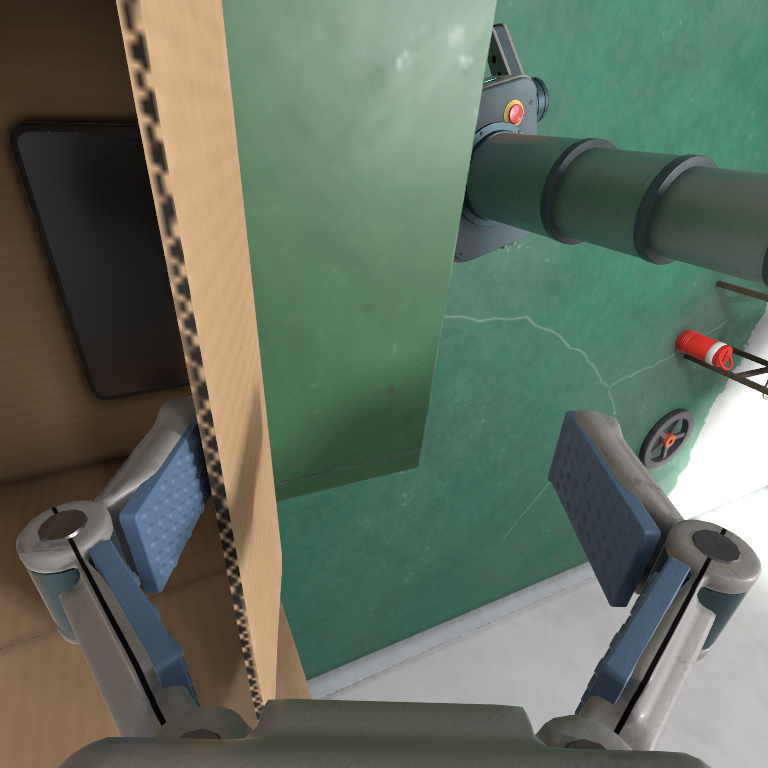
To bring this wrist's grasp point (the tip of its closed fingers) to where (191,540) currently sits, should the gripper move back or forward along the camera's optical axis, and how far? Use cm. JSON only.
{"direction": "forward", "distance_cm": 14.5}

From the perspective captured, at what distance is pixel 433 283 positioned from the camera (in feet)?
1.322

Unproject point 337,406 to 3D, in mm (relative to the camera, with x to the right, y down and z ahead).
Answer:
(-42, 20, 419)

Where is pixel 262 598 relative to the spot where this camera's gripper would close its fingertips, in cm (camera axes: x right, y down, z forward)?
(-4.8, 6.7, 4.3)

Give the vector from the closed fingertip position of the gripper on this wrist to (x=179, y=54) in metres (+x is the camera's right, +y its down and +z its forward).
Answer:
(-0.041, -0.079, -0.046)

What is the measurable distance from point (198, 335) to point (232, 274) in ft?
0.157

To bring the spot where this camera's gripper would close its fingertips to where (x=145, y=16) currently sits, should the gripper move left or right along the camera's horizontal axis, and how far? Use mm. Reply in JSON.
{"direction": "left", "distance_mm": 38}

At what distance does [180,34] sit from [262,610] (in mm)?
177

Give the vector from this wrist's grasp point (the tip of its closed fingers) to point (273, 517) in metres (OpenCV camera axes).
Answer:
(-0.056, 0.050, 0.093)

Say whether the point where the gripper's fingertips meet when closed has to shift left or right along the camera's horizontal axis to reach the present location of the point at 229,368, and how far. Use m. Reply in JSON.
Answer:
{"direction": "left", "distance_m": 0.044}

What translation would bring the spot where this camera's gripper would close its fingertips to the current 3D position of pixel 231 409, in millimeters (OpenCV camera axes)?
(-44, -8, -6)

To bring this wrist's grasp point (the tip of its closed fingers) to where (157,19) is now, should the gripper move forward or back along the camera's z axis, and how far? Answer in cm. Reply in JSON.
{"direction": "back", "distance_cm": 5.9}

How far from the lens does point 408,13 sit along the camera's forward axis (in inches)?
11.70

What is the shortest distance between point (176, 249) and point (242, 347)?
0.066 m

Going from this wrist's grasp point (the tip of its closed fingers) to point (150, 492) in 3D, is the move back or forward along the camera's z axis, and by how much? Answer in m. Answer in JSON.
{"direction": "back", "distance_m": 0.039}

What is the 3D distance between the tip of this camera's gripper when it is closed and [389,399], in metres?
0.307

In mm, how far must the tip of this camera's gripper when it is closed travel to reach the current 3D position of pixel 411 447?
356

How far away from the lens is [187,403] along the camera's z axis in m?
0.123

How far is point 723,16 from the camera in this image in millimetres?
1519

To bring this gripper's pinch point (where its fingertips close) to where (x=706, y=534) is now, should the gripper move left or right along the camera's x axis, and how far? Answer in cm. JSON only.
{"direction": "right", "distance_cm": 6.1}
